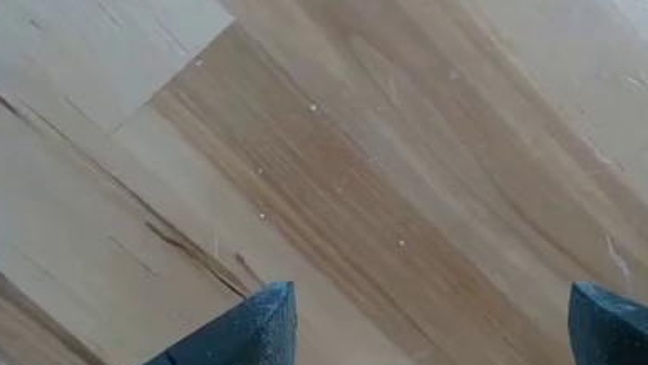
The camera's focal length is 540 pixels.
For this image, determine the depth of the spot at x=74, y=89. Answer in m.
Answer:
~0.147 m
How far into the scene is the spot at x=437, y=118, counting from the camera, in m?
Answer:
~0.154 m
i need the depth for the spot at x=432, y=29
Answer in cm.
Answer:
~15.4 cm
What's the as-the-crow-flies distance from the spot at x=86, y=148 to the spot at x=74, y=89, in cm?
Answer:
~1.5 cm
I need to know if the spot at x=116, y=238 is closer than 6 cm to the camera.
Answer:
no
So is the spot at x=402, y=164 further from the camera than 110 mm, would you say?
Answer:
yes
